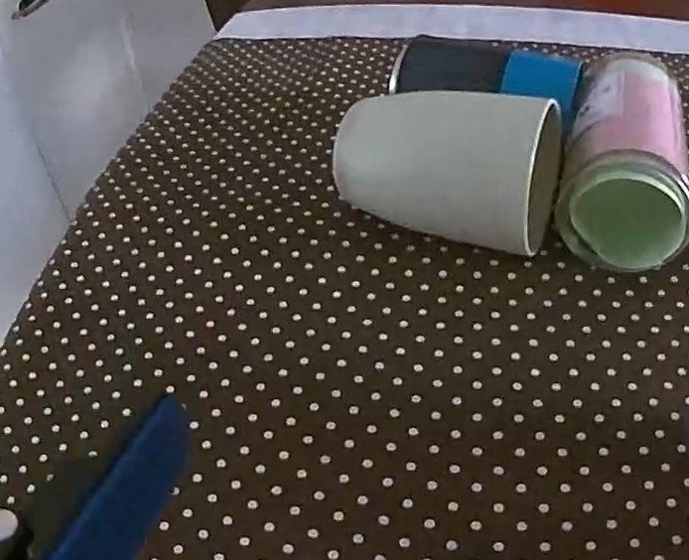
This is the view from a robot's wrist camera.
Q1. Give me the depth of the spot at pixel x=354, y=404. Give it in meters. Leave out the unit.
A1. 0.262

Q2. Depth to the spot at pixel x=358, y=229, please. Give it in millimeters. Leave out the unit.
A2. 339

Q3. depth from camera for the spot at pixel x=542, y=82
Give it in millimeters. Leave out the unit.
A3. 327

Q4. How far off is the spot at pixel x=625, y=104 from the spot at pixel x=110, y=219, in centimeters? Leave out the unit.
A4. 31.1

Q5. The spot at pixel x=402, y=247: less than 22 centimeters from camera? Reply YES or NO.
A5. NO

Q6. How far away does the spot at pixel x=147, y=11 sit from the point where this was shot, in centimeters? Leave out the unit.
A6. 147.4

